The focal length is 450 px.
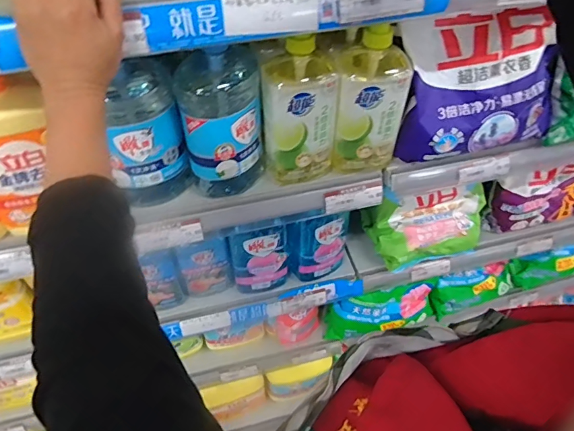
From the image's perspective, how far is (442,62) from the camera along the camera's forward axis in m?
0.62

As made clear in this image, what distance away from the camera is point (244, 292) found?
84.0cm

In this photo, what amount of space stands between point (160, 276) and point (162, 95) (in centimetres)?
33.9

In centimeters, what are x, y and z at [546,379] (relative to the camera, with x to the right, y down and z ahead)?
(13.8, 8.7, 23.7)

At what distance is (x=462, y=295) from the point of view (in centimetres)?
113.4

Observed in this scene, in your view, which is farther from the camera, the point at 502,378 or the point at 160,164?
the point at 160,164

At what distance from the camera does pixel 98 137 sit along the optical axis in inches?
14.90

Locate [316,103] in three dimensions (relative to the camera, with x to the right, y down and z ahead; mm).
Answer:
(37, -142, 564)

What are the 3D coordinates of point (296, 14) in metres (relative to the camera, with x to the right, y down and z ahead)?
(0.009, -0.197, 0.437)

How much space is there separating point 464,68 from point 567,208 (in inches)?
21.29

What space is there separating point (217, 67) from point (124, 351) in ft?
1.21

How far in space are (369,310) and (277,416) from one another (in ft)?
1.66

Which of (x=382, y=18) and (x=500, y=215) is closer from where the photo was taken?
(x=382, y=18)

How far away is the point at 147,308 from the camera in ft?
1.10

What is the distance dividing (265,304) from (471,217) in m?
0.45

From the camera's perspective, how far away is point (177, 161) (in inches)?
23.94

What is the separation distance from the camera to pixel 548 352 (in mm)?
248

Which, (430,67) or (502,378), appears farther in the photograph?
(430,67)

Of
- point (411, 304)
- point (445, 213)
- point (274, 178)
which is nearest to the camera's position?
point (274, 178)

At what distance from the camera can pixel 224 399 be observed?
122.7 cm

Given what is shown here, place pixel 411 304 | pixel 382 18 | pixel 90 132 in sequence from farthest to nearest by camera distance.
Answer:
pixel 411 304, pixel 382 18, pixel 90 132

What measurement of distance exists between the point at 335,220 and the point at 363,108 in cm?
26.1

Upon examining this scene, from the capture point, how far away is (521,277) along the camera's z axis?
46.81 inches
